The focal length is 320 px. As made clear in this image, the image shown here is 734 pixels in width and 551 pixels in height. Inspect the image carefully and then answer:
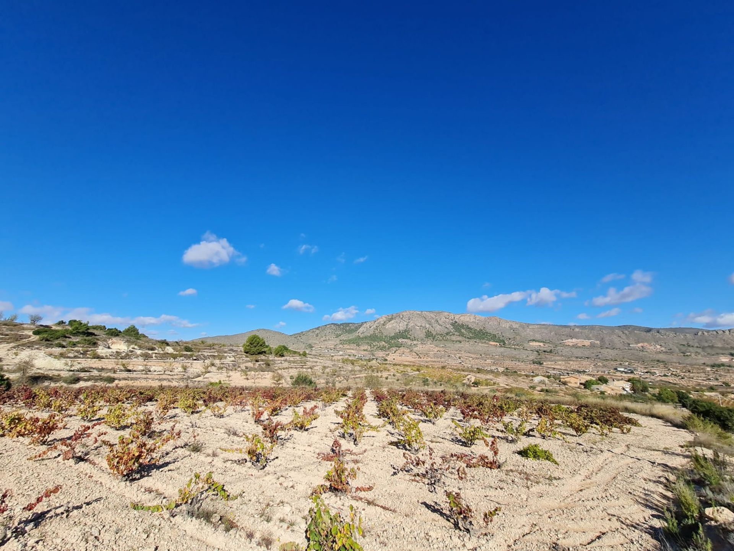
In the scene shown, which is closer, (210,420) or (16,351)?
(210,420)

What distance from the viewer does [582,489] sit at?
24.0ft

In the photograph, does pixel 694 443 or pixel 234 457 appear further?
pixel 694 443

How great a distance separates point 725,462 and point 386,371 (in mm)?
32411

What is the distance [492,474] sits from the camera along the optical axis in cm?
824

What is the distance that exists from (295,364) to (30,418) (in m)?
31.6

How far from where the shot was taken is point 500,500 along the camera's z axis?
265 inches

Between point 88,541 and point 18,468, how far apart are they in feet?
15.2

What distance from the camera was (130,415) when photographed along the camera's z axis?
11352 mm

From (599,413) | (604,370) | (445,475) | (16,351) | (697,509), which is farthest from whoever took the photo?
(604,370)

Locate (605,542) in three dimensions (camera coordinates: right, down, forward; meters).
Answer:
(3.86, 4.32, 5.17)

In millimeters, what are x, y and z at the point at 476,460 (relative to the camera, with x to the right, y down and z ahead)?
(3182, 5378, 9312)

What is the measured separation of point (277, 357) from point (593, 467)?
144 feet

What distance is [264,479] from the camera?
734 centimetres

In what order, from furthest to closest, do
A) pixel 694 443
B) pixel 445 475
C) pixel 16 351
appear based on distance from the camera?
pixel 16 351
pixel 694 443
pixel 445 475

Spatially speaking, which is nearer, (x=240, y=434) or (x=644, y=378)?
(x=240, y=434)

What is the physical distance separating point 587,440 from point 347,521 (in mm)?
10579

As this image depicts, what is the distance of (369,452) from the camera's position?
9.74 m

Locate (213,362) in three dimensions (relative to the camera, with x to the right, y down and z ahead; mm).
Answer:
(-16939, 9598, 35250)

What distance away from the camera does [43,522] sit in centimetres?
502

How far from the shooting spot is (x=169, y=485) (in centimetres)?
677

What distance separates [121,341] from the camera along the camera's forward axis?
39.8 metres

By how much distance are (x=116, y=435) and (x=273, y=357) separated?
37809mm
